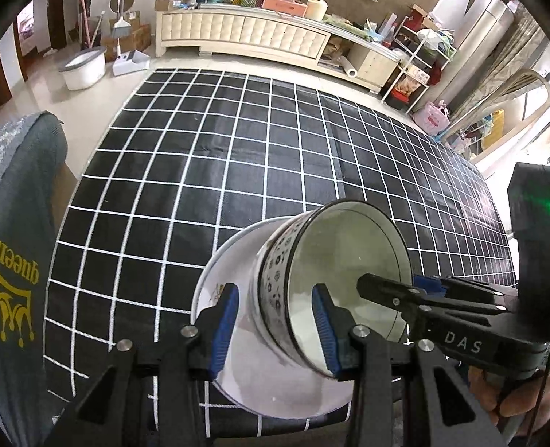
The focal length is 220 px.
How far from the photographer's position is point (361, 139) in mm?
383

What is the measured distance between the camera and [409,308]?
107mm

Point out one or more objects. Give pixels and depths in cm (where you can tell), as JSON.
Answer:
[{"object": "nested bowls", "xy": [274, 276]}, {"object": "plate", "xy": [216, 273], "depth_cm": 16.9}, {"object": "tabletop", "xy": [234, 149], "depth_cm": 28.9}]

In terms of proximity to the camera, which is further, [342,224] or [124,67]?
[124,67]

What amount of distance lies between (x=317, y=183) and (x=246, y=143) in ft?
0.371

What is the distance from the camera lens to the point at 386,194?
33.4cm

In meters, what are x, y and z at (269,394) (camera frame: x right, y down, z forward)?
(-0.004, 0.140, 0.144)

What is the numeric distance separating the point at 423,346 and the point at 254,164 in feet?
0.881

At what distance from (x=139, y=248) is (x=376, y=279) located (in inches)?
8.68

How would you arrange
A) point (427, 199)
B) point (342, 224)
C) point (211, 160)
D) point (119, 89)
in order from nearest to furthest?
1. point (342, 224)
2. point (211, 160)
3. point (427, 199)
4. point (119, 89)

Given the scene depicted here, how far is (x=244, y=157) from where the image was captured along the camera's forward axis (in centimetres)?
28.7

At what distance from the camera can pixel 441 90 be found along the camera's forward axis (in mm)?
1246

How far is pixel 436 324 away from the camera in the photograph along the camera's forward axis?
0.077 m

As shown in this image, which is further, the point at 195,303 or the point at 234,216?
the point at 234,216

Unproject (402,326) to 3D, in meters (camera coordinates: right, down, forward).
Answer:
(0.088, 0.070, 0.123)

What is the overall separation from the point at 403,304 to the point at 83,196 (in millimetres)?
340

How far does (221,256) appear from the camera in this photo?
0.173 metres

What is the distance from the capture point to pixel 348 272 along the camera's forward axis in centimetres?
15.7
